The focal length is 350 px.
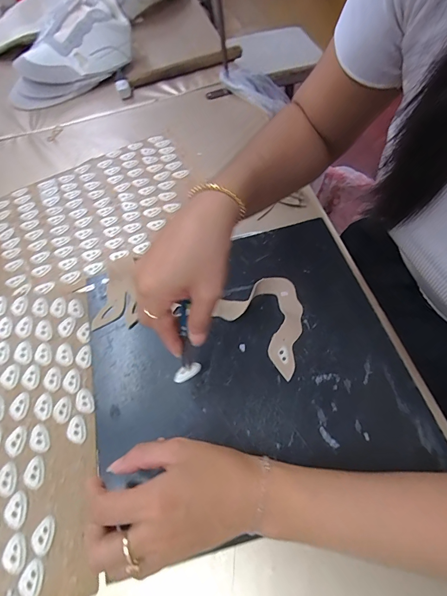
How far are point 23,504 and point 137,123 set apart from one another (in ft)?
1.932

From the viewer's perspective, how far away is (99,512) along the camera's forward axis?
23.2 cm

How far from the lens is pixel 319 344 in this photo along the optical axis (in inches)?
14.10

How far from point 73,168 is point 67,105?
0.205 m

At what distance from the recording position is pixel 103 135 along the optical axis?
0.611 metres

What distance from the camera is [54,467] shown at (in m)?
0.327

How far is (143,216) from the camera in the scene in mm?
496

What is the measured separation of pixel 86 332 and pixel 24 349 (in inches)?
2.53

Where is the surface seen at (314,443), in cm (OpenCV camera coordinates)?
(8.1, 13.0, 31.2)

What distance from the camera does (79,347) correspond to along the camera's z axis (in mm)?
396

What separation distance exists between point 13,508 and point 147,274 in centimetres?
23.8

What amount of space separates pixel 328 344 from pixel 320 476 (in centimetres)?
13.2

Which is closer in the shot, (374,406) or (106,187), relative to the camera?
(374,406)

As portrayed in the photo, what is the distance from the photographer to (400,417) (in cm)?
31.7

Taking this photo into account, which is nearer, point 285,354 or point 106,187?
point 285,354

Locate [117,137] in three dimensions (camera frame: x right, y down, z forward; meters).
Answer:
(-0.183, -0.278, 0.605)

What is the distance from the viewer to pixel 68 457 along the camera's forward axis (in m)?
0.335

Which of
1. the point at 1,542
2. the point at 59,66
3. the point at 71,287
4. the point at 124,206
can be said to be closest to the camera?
the point at 1,542

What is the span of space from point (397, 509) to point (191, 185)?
45.5cm

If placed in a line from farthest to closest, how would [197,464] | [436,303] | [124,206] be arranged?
[124,206] > [436,303] > [197,464]

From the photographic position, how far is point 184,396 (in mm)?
343

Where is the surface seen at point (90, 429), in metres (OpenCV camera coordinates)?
(-0.134, 0.132, 0.353)

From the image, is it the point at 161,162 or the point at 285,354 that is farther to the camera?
the point at 161,162
